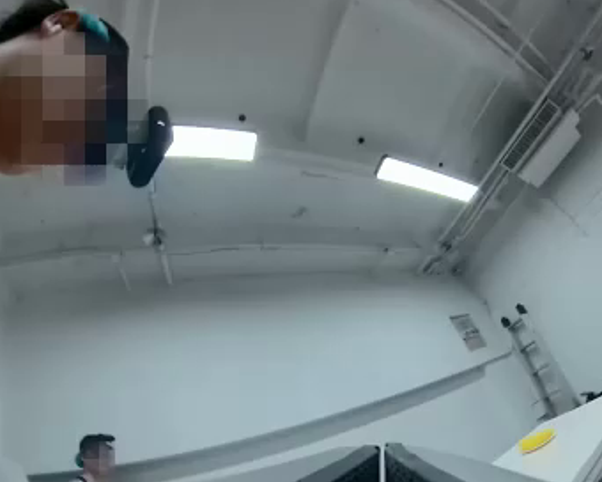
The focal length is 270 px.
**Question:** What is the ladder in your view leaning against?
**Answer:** The ladder is leaning against the wall.

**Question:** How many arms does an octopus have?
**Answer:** Eight arms

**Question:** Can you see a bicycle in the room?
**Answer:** No, there isn't one.

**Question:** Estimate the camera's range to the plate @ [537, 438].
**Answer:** Approximately 0.6m.

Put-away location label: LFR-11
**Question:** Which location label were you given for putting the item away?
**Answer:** LFR-11

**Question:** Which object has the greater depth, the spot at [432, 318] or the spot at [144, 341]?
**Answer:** The spot at [432, 318].

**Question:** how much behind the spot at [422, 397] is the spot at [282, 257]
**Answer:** Approximately 0.8m.

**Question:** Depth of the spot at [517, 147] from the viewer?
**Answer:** Approximately 2.4m.

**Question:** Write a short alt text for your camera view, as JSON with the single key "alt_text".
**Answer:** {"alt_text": "Upward view of a white-walled room with ceiling lights and two people wearing caps at the left"}

